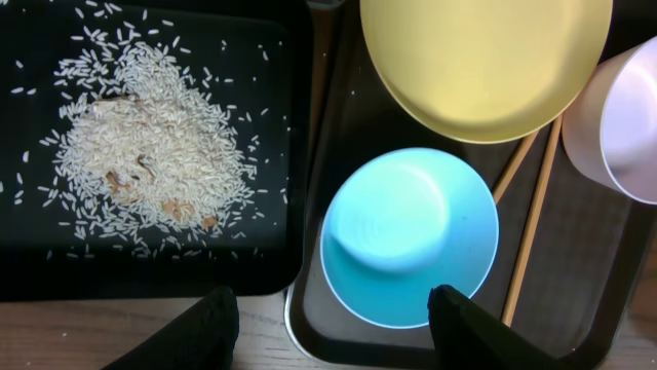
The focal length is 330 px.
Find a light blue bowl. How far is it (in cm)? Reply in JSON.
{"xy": [412, 225], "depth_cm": 26.0}
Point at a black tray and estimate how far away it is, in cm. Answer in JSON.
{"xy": [254, 262], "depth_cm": 24.3}
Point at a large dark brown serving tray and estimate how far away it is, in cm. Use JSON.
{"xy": [593, 234], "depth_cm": 29.0}
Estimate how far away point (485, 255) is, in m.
0.228
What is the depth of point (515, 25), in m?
0.246
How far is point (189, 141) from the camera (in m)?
0.218
